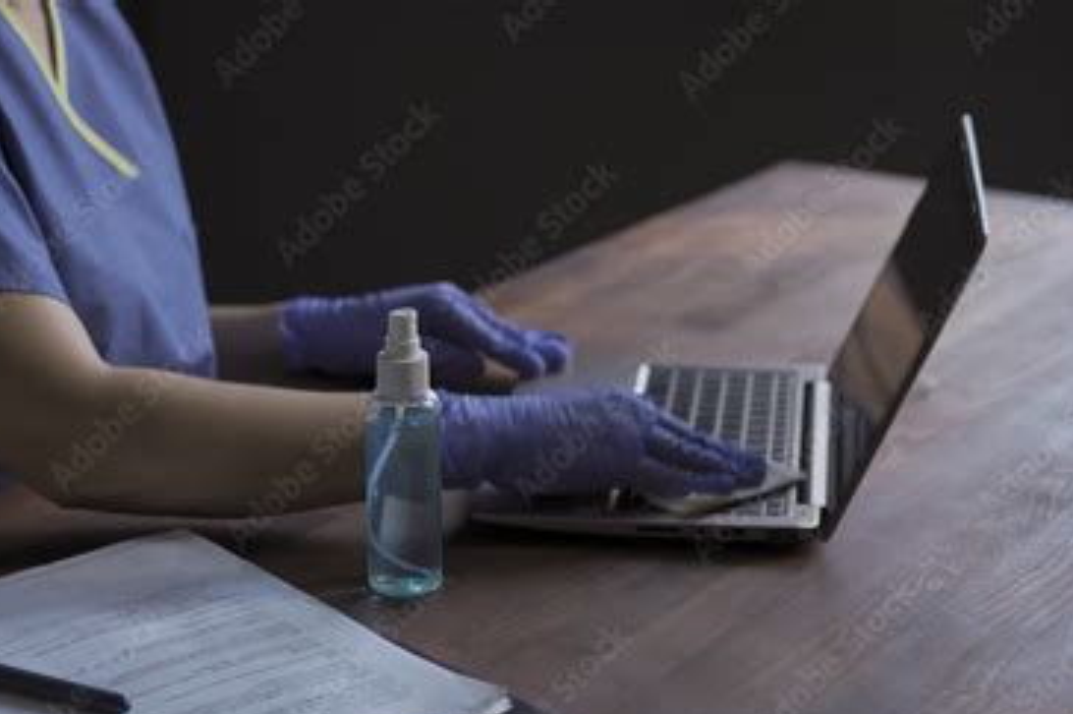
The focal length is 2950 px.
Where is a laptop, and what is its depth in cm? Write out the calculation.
Position in the image: (800, 399)
Edge pixels: (540, 529), (983, 240)
Apparent size = √((983 - 540)² + (529 - 240)²) = 529 px
Real size ≈ 31.9 cm
Distance = focal length × real size / apparent size = 2950 × 31.9 / 529 = 177.9 cm
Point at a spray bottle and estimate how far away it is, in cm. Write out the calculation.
Position in the image: (402, 467)
Edge pixels: (402, 308), (405, 597)
Apparent size = √((405 - 402)² + (597 - 308)²) = 289 px
Real size ≈ 15.7 cm
Distance = focal length × real size / apparent size = 2950 × 15.7 / 289 = 160.3 cm
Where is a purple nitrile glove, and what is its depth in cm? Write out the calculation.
Position in the image: (582, 446)
Edge pixels: (440, 432), (764, 464)
Apparent size = √((764 - 440)² + (464 - 432)²) = 326 px
Real size ≈ 18.5 cm
Distance = focal length × real size / apparent size = 2950 × 18.5 / 326 = 167.4 cm
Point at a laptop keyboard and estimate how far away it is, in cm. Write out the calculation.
Position in the image: (735, 414)
Edge pixels: (649, 367), (794, 461)
Apparent size = √((794 - 649)² + (461 - 367)²) = 173 px
Real size ≈ 10.9 cm
Distance = focal length × real size / apparent size = 2950 × 10.9 / 173 = 185.9 cm
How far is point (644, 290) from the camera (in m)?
2.139
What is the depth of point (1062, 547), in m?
1.661
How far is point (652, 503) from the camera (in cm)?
169.1
